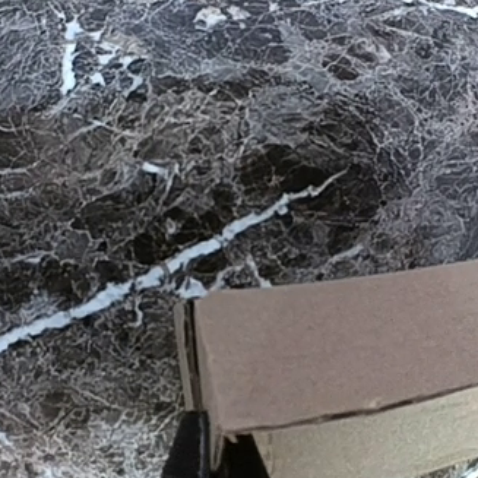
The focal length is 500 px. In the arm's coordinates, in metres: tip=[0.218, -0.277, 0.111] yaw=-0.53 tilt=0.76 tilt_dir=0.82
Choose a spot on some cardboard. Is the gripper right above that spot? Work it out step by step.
Cardboard: pixel (372, 382)
Where the gripper would land: (168, 382)
Gap right in the image ≈ 0.028 m
Gap up in the image ≈ 0.009 m
Image right, in the arm's axes = (cos(yaw), sin(yaw)) = (cos(-0.53), sin(-0.53)) = (0.863, -0.506)
Image up, in the arm's axes = (-sin(yaw), cos(yaw)) = (0.506, 0.863)
Move = gap right * image right + gap up * image up = 0.028 * (0.863, -0.506) + 0.009 * (0.506, 0.863) = (0.029, -0.006) m
Target = tip + move = (0.218, -0.277) + (0.029, -0.006) = (0.247, -0.283) m
Distance to move = sqrt(0.029^2 + (-0.006)^2) = 0.030 m
Lined up (within 0.02 m)? 0.030 >= 0.02, so no
